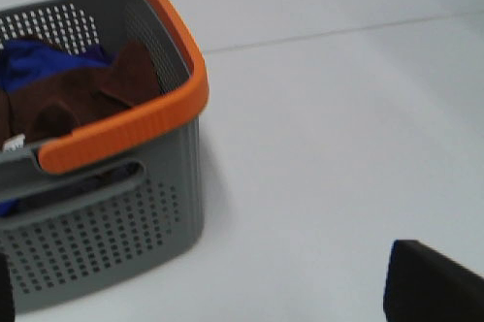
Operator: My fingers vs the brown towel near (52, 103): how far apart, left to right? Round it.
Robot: It's 13 centimetres to the left.
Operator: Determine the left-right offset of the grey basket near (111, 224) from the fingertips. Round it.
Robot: 7 centimetres to the left, more or less.
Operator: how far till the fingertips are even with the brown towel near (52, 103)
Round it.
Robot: That'd be 36 centimetres.
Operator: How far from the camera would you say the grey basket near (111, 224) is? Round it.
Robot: Estimated at 40 centimetres.
